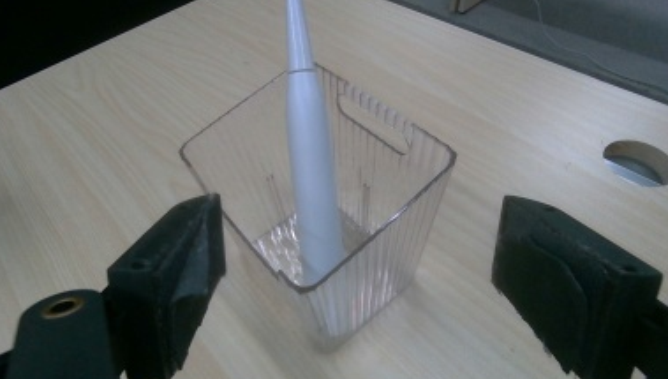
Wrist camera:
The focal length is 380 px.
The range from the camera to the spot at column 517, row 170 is thirty-one centimetres.
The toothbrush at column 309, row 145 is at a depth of twenty centimetres.
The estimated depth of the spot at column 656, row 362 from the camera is six centimetres.
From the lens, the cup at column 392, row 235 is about seventeen centimetres away.
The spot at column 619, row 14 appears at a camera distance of one hundred fifty-nine centimetres.
